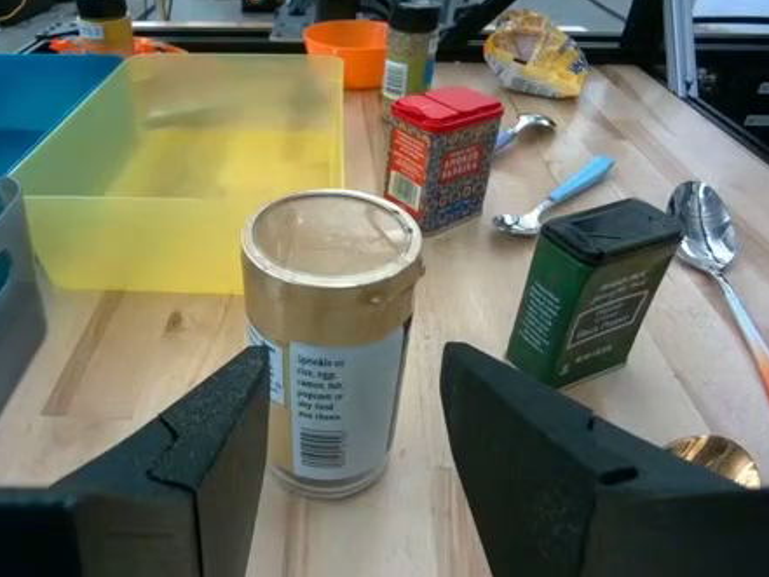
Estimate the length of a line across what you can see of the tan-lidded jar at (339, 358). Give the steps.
Actual span: about 12.1 cm
Edges: (327, 189), (349, 493)
Span in pixels = sqrt((349 - 327)^2 + (493 - 189)^2) = 305 px
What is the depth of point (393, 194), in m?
0.392
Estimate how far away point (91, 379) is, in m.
0.280
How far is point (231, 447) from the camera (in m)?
0.073
